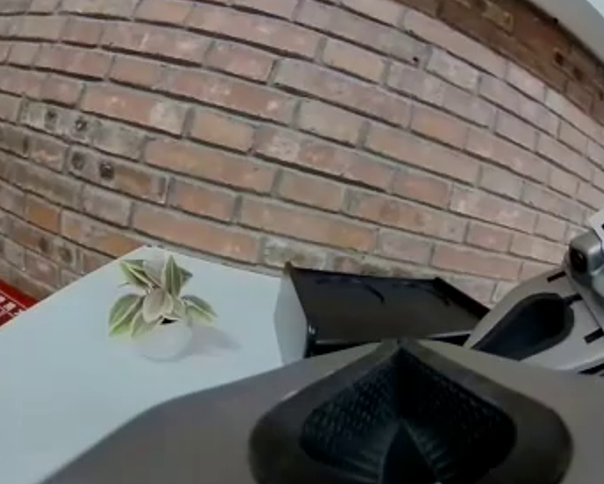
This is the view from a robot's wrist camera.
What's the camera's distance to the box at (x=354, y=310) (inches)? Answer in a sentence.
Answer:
The camera is separated from the box at (x=354, y=310) by 10.8 in.
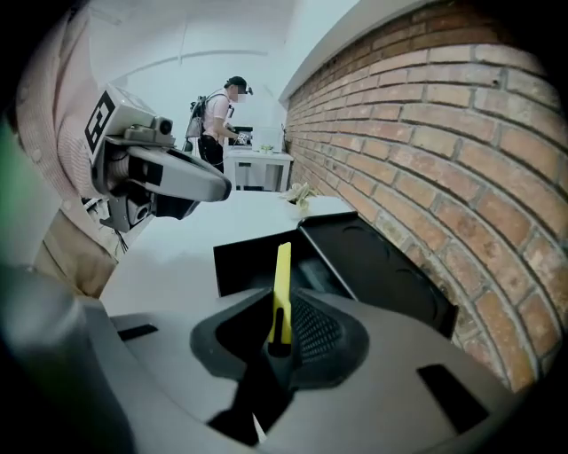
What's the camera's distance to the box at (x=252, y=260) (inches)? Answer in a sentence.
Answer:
The camera is separated from the box at (x=252, y=260) by 7.5 in.
